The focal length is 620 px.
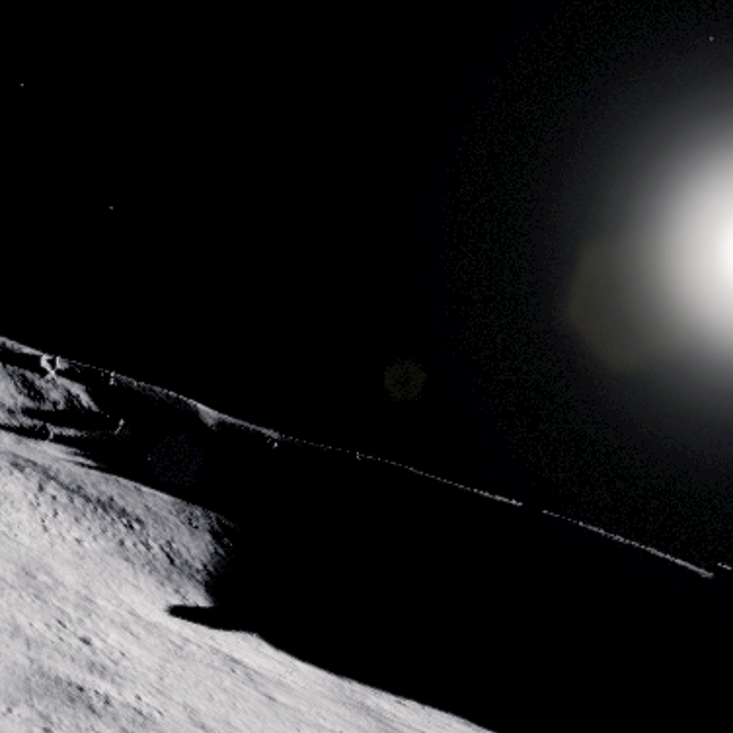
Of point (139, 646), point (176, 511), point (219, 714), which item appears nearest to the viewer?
point (219, 714)

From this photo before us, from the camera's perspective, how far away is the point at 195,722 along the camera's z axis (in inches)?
904

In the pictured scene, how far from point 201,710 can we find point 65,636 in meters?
7.59

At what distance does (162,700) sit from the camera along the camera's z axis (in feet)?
78.5

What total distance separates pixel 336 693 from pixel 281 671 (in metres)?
3.99

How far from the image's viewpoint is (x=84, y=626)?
97.0ft

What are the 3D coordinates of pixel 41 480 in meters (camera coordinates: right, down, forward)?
(-34.02, 12.15, 61.18)

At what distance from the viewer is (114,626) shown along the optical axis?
32.4m

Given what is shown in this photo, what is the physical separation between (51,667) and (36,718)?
5411mm

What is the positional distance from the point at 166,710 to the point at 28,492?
133 ft

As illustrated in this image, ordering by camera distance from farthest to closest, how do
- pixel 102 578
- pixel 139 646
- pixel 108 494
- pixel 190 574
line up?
pixel 108 494 > pixel 190 574 > pixel 102 578 > pixel 139 646

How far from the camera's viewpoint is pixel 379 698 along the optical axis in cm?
4339

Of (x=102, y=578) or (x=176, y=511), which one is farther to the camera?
(x=176, y=511)

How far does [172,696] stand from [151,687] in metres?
1.03

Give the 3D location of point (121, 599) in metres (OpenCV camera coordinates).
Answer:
(-17.61, 16.85, 41.85)

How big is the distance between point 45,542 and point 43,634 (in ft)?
73.7

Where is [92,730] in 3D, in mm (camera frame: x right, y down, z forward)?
(-8844, 11774, 18381)

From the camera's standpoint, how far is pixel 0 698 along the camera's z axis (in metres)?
17.9

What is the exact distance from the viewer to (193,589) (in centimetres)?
5507

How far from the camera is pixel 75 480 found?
222 feet

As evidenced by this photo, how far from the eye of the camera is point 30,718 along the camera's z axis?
17431 millimetres

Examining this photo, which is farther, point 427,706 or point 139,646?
point 427,706
